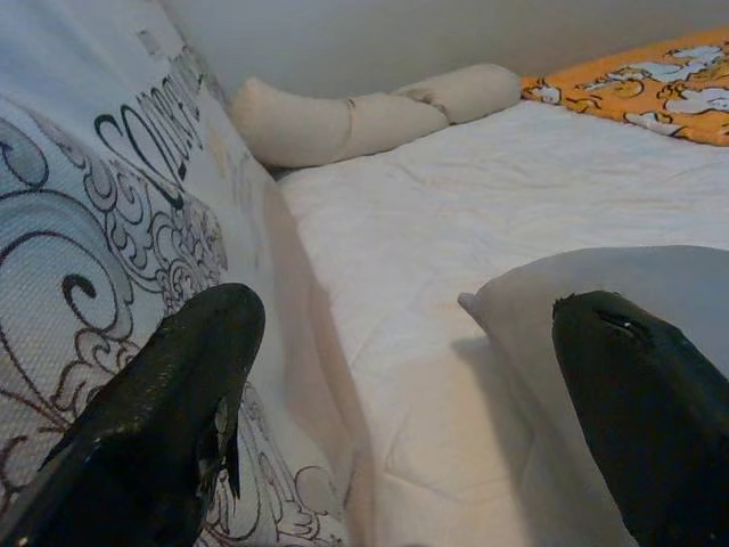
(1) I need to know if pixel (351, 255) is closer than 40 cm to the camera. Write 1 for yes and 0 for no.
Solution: 0
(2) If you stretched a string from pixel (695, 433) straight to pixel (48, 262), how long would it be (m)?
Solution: Approximately 0.156 m.
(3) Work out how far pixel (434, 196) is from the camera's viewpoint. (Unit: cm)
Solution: Approximately 80.3 cm.
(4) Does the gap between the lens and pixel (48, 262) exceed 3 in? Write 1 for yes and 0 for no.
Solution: 1
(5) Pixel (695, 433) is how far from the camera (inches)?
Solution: Approximately 2.5 in.
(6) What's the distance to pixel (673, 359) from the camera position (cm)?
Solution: Approximately 7.0 cm.
